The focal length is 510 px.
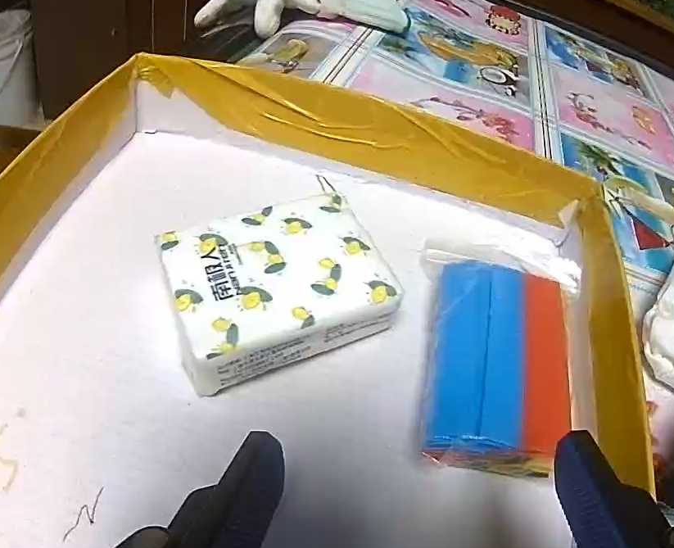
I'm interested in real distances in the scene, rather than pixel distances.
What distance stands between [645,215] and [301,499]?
275 millimetres

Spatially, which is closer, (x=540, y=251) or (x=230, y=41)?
(x=540, y=251)

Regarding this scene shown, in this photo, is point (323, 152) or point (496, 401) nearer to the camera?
point (496, 401)

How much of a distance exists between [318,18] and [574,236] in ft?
0.885

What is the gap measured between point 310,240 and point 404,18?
0.280 meters

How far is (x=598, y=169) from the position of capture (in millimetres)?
306

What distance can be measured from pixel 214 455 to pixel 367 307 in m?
0.067

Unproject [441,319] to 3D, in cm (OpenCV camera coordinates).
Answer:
(3.7, 1.6, 17.7)

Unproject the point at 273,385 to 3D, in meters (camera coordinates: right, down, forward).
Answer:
(-0.021, 0.036, 0.162)

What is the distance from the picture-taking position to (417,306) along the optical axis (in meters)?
0.192

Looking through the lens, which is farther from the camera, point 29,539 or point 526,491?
point 526,491

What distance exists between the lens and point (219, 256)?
16.1cm

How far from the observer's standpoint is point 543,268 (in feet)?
0.680

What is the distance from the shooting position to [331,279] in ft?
0.537

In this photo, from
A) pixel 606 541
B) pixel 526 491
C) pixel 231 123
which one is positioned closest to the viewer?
pixel 606 541

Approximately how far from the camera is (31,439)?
134mm

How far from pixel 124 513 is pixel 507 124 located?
0.311 meters

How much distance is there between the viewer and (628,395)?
139 millimetres

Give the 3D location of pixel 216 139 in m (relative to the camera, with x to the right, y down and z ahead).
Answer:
(-0.059, -0.064, 0.233)

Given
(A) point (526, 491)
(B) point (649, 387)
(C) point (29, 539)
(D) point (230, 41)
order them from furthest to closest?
(D) point (230, 41)
(B) point (649, 387)
(A) point (526, 491)
(C) point (29, 539)

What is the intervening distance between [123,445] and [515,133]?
0.291 metres

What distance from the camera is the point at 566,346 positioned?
0.170 m

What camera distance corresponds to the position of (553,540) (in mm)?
136
